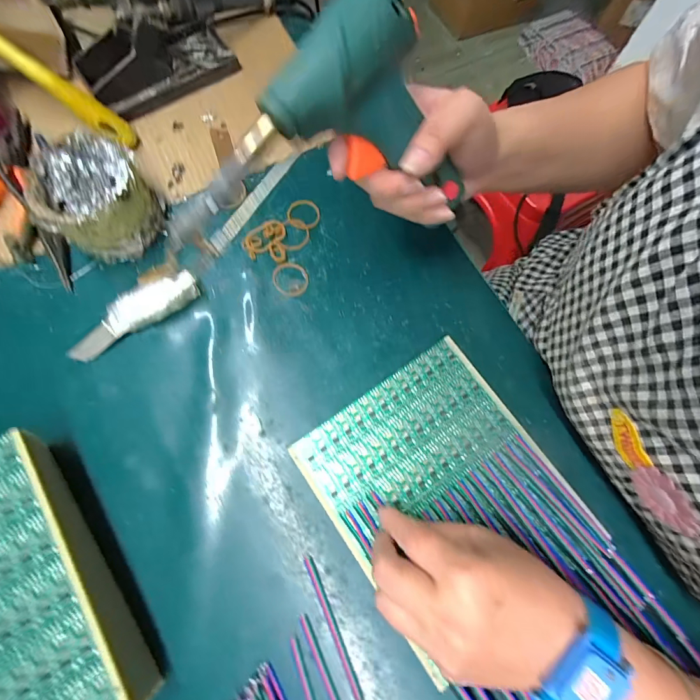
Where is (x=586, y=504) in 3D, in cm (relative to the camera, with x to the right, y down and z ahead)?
(18.2, 11.9, 28.2)

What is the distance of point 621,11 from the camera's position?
1346 mm

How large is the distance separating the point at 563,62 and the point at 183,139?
5.449 feet

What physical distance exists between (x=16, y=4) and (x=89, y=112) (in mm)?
195

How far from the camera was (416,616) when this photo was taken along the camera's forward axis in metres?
0.198

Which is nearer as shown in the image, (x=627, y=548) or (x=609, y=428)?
(x=609, y=428)

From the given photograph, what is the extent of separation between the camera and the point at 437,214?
0.266 m

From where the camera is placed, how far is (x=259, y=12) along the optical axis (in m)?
0.413

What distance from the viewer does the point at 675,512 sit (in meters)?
0.206

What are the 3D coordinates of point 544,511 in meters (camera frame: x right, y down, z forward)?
(0.148, 0.123, 0.279)

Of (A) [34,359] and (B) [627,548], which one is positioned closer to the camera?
(B) [627,548]

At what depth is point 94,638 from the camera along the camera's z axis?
0.217m

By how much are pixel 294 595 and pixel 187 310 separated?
24.2 cm

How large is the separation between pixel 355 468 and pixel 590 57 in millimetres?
1843

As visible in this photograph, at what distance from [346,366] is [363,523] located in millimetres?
123

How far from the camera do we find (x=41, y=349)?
0.309 meters

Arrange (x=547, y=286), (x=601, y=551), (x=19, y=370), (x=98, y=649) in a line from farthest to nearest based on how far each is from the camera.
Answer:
(x=547, y=286), (x=19, y=370), (x=601, y=551), (x=98, y=649)

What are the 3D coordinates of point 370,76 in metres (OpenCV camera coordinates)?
(0.011, -0.150, 0.200)

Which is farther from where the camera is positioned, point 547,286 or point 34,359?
point 547,286

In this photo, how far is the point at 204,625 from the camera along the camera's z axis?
0.854 feet

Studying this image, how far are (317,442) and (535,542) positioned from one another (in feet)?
0.591

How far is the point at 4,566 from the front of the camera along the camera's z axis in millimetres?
228

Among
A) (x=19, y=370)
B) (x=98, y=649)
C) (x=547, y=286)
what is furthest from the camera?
(x=547, y=286)
